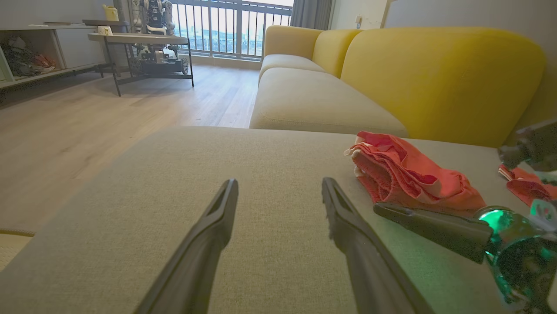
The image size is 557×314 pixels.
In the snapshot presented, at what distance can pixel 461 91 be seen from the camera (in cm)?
63.7

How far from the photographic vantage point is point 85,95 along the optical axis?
173.5 centimetres

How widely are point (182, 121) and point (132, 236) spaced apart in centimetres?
139.5

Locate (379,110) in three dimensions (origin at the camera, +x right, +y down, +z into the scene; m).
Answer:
(0.409, -0.229, 0.862)

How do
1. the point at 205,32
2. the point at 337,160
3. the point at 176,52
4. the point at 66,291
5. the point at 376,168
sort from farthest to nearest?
the point at 205,32 → the point at 176,52 → the point at 337,160 → the point at 376,168 → the point at 66,291

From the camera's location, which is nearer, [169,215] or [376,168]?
[169,215]

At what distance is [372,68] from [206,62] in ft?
10.766

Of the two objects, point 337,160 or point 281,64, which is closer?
point 337,160

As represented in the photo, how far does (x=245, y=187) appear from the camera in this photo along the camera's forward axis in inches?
12.12

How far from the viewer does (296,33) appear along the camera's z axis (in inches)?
103.51

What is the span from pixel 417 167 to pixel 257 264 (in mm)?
242

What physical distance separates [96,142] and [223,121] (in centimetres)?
75.7

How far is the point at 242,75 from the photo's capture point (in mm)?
3085

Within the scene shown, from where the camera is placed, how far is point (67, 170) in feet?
2.997

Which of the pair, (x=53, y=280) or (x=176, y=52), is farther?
(x=176, y=52)

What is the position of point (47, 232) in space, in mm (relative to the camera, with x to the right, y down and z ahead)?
(-274, 78, 236)

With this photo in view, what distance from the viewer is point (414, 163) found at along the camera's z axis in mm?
292

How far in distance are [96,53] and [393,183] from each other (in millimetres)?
3012

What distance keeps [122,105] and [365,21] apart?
2241 millimetres

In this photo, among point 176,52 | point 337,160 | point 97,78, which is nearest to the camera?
point 337,160

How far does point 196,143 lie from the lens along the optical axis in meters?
0.420

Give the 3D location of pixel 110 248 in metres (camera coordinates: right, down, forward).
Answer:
(-0.177, 0.086, 0.217)

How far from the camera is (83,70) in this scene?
7.650ft
